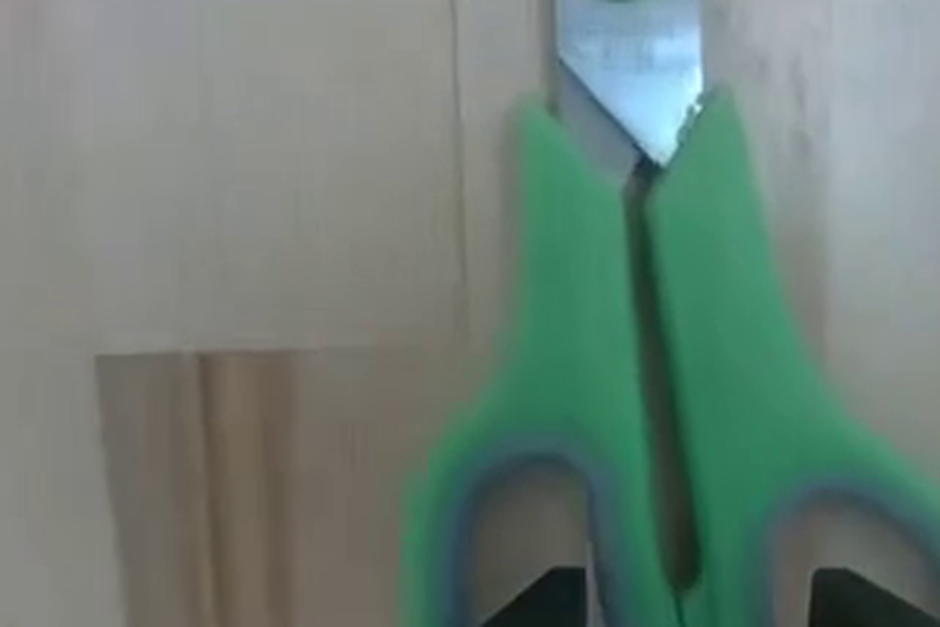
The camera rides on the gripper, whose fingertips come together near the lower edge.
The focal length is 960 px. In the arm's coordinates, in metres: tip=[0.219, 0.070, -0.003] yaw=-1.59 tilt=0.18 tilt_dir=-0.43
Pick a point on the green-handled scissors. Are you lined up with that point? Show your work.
Green-handled scissors: at (745, 408)
Going straight down, the gripper lands at: (691, 576)
Offset right in the image ~ 0.006 m
Offset up in the image ~ 0.021 m
Image right, in the arm's axes = (cos(yaw), sin(yaw)) = (cos(-1.59), sin(-1.59)) = (-0.019, -1.000)
Image up, in the arm's axes = (-sin(yaw), cos(yaw)) = (1.000, -0.019)
Move = offset right * image right + offset up * image up = 0.006 * (-0.019, -1.000) + 0.021 * (1.000, -0.019) = (0.021, -0.006) m
Goal = tip + move = (0.219, 0.070) + (0.021, -0.006) = (0.240, 0.064) m
Length of the move = sqrt(0.021**2 + (-0.006)**2) = 0.022 m
Lined up (within 0.02 m)? 0.022 >= 0.02, so no
